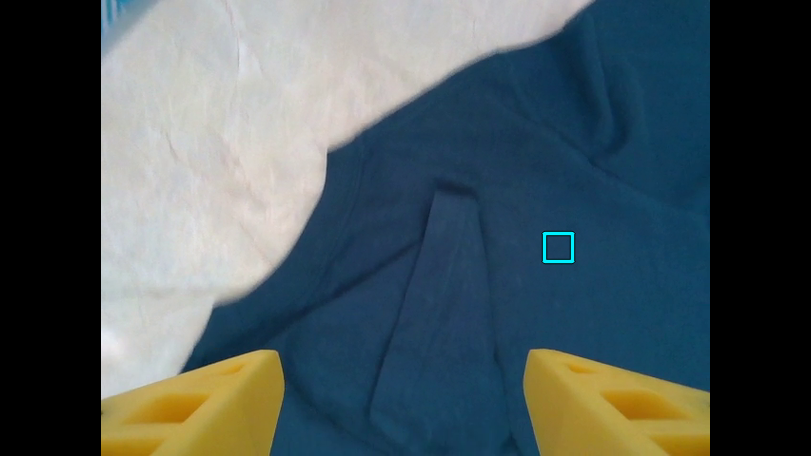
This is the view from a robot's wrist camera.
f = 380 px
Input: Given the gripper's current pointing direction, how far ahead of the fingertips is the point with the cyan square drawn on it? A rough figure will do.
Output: 6 inches
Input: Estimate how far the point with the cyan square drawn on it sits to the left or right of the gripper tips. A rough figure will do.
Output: 4 inches right
